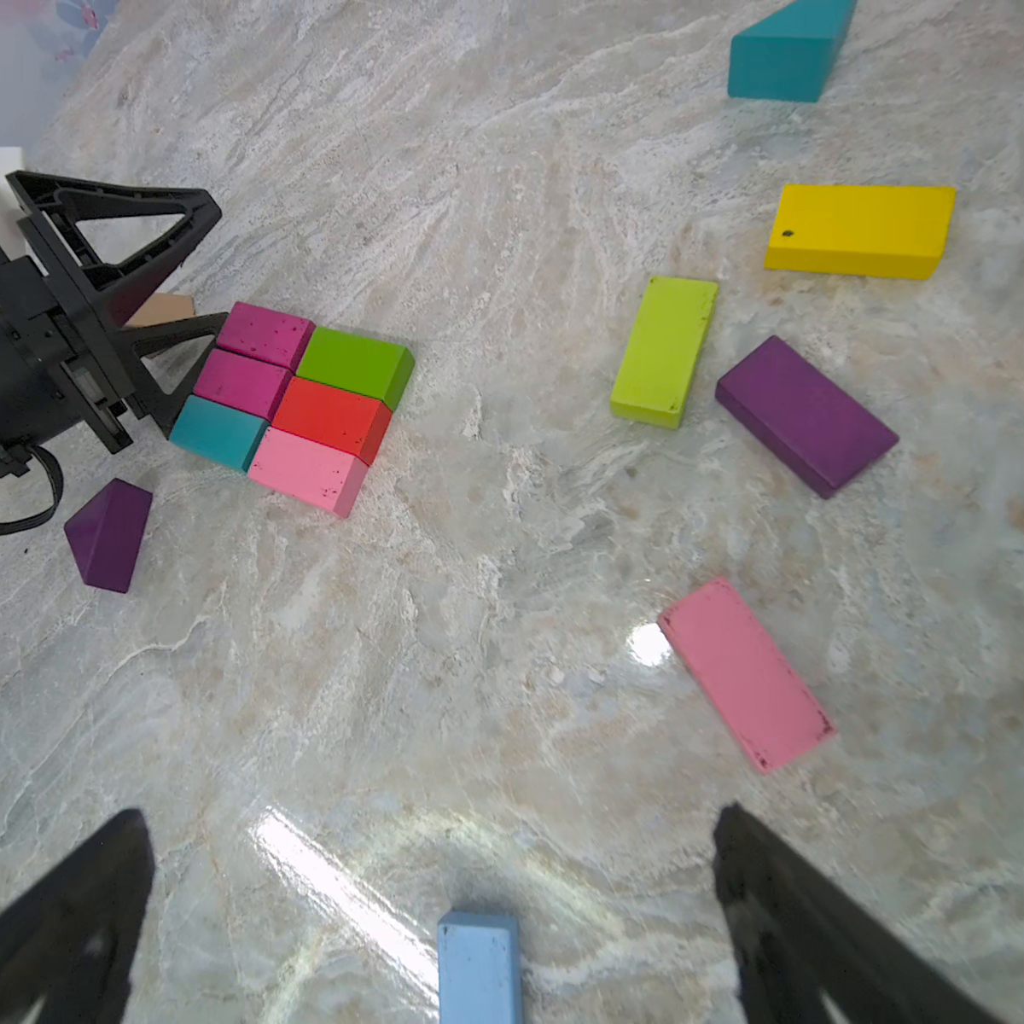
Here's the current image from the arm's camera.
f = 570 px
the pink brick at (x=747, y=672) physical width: 3.0 cm
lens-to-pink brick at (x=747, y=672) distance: 20.6 cm
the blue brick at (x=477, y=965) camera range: 20.9 cm
